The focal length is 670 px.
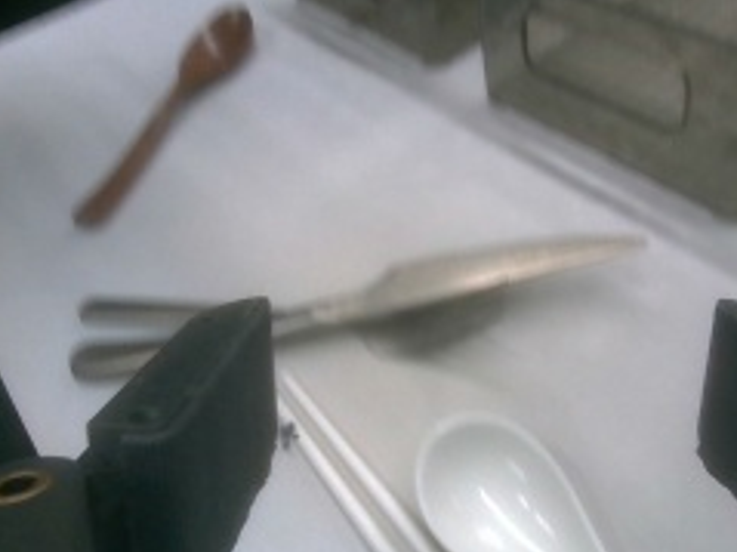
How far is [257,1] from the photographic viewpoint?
47.1 cm

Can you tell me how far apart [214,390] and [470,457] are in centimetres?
14.2

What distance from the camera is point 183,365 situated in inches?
3.19

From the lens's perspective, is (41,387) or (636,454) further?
(41,387)

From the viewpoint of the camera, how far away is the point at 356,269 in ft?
0.951

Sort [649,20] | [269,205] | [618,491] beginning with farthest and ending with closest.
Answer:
[269,205] > [649,20] > [618,491]

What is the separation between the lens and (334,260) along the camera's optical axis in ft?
0.972

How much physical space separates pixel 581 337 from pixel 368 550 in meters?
0.107

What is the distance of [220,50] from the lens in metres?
0.408

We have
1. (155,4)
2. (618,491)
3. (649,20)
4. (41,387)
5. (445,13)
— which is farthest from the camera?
(155,4)

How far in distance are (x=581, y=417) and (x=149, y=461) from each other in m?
0.185

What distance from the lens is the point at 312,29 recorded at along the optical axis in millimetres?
433

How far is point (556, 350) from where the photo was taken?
0.242m

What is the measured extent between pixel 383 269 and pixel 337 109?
0.124 m

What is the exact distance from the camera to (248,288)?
296mm

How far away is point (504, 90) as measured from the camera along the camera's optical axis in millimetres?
331

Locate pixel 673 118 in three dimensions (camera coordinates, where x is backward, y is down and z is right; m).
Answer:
(-0.262, -0.064, 0.124)

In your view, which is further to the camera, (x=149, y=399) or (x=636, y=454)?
(x=636, y=454)

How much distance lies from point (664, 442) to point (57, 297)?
264mm

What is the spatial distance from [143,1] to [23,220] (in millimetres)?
222

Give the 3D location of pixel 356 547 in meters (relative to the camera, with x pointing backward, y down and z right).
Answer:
(-0.210, 0.086, -0.004)

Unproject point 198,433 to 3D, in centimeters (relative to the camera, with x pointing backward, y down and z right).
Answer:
(-7.3, 1.7, -1.8)
